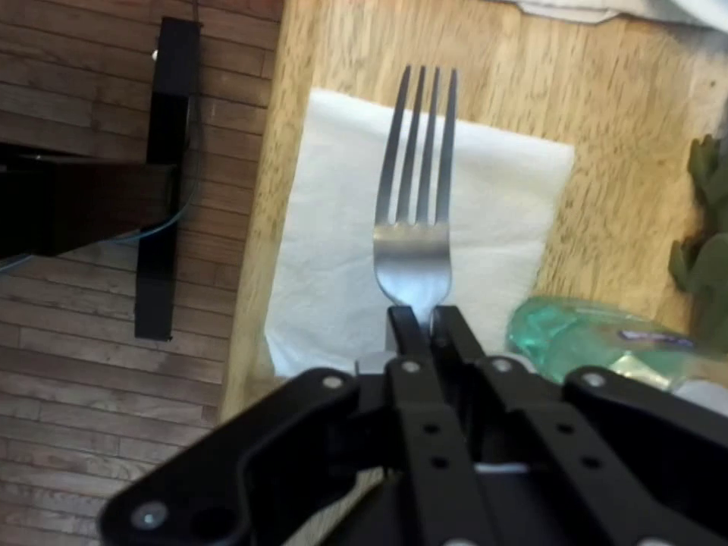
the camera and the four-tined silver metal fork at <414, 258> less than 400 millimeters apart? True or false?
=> True.
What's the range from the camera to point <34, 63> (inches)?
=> 44.5 inches.
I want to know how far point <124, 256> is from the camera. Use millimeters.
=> 1231 millimeters.
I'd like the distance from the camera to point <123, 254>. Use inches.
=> 48.4 inches.
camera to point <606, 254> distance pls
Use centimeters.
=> 33.8 centimeters.
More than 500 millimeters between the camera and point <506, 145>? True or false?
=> False.
